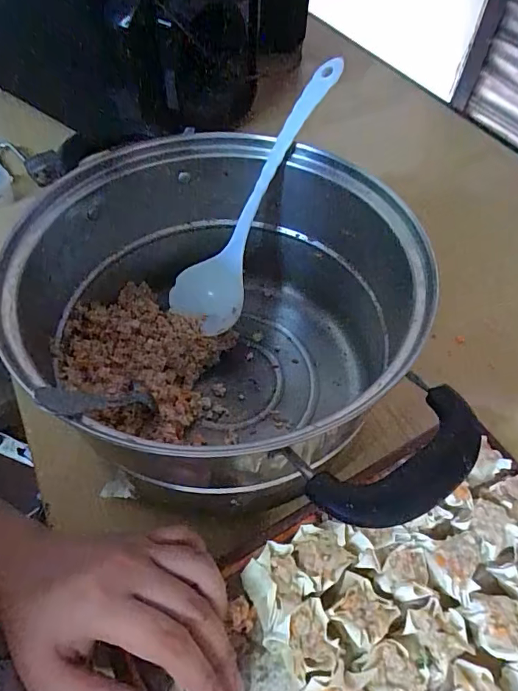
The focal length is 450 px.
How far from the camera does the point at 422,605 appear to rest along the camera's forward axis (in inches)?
10.47

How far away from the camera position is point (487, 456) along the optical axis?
0.32 meters

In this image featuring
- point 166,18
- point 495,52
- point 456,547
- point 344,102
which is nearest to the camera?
point 456,547

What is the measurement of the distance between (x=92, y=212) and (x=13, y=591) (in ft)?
0.82

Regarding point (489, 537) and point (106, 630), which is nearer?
point (106, 630)

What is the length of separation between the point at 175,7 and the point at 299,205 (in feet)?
0.66

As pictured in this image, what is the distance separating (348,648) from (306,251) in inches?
11.56

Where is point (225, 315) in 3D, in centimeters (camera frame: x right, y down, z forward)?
(-3.1, -2.7, 41.2)

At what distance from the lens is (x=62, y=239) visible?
32.5 centimetres

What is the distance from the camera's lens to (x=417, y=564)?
27.8 centimetres

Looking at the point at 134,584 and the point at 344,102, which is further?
the point at 344,102

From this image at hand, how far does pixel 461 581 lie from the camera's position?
0.27 m

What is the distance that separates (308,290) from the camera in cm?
42.5

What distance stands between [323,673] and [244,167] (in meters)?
0.34

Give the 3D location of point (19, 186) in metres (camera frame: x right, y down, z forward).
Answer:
(-0.286, -0.190, 0.539)

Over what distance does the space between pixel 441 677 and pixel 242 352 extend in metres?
0.27

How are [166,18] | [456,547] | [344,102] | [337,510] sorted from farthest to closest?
[344,102] → [166,18] → [456,547] → [337,510]

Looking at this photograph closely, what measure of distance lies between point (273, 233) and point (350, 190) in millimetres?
95

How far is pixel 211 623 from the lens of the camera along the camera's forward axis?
0.793 feet

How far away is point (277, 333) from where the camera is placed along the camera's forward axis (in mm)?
421

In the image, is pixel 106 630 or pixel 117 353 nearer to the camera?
pixel 106 630

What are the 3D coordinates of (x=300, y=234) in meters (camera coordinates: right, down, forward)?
(0.036, -0.096, 0.390)

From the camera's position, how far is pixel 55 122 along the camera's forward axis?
62.6cm
